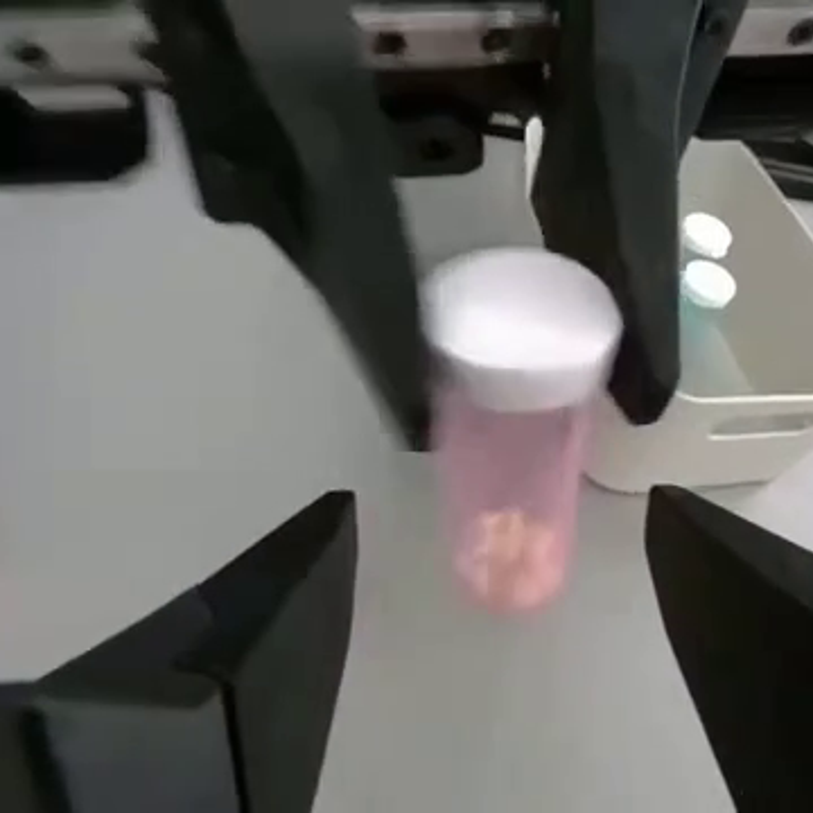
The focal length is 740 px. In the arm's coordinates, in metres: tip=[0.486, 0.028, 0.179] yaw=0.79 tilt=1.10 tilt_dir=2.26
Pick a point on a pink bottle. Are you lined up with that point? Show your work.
Pink bottle: at (516, 430)
Going straight down, the gripper lands at: (515, 524)
Gap right in the picture ≈ -0.004 m
Gap up in the picture ≈ 0.006 m
Picture right, in the arm's axes = (cos(yaw), sin(yaw)) = (cos(0.79), sin(0.79)) = (0.704, 0.710)
Picture up, in the arm's axes = (-sin(yaw), cos(yaw)) = (-0.710, 0.704)
Move = gap right * picture right + gap up * picture up = -0.004 * (0.704, 0.710) + 0.006 * (-0.710, 0.704) = (-0.007, 0.001) m
New position = tip + move = (0.486, 0.028) + (-0.007, 0.001) = (0.479, 0.029) m
Length of the move = sqrt((-0.007)^2 + 0.001^2) = 0.007 m
Lined up (within 0.02 m)? 0.007 < 0.02, so yes
